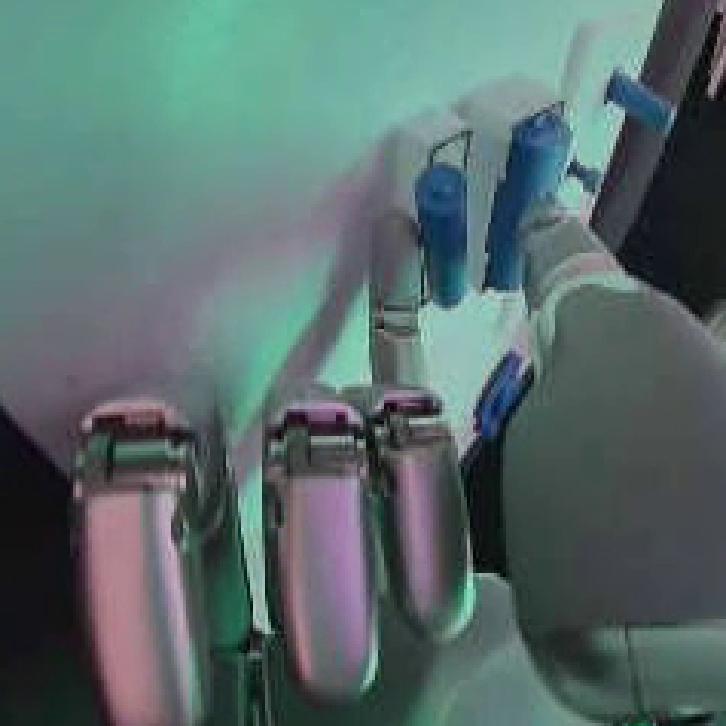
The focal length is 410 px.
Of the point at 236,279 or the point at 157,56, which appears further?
the point at 236,279

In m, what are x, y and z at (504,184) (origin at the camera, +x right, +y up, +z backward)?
(0.049, 0.051, -0.135)

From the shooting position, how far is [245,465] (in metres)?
0.144

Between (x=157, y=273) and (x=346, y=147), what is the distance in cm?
5.4

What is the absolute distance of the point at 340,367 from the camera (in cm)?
15.9

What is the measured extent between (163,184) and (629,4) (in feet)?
0.829

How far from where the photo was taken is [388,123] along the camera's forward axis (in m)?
0.112

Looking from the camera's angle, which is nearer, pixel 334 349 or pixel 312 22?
pixel 312 22

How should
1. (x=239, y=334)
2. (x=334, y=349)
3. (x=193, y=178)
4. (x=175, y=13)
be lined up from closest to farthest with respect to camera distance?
1. (x=175, y=13)
2. (x=193, y=178)
3. (x=239, y=334)
4. (x=334, y=349)

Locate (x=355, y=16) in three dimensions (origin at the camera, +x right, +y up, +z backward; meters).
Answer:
(-0.005, 0.065, -0.086)

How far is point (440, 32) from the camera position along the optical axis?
0.104 m

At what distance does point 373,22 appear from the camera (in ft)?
0.294

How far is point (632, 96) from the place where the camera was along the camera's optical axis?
0.180m

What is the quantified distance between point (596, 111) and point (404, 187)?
0.166 metres

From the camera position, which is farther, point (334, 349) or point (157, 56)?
point (334, 349)

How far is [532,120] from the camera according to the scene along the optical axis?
12.5 cm

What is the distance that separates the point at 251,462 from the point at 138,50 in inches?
4.29

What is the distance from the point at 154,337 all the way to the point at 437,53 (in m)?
0.099

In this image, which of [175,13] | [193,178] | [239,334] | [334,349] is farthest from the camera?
[334,349]

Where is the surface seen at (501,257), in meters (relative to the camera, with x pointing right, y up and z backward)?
(0.055, 0.034, -0.156)

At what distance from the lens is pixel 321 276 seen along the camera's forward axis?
0.415 ft

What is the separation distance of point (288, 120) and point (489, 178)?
7.6cm

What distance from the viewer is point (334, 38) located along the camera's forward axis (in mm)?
86
